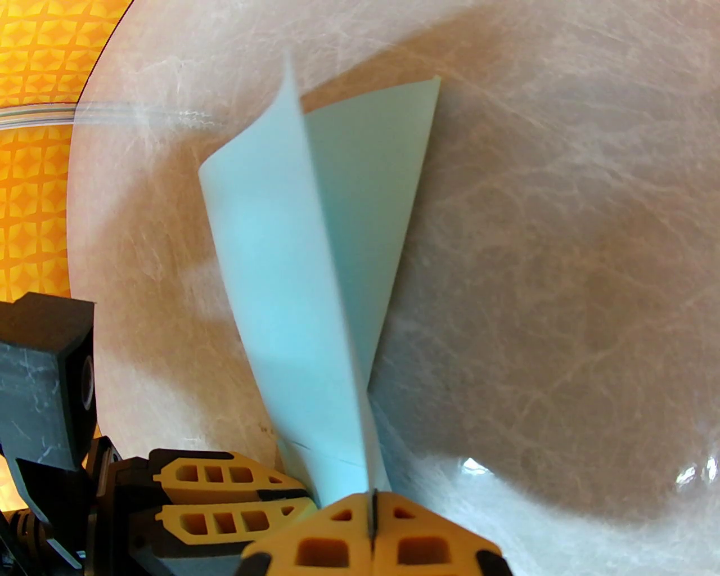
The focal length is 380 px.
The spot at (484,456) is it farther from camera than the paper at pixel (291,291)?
No
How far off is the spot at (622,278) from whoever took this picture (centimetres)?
6.9 centimetres
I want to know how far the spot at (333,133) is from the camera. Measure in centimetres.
10.8 centimetres
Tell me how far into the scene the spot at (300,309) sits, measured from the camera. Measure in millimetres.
123 millimetres
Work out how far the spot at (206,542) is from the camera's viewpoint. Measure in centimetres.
9.9 centimetres
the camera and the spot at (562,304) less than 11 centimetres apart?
Yes
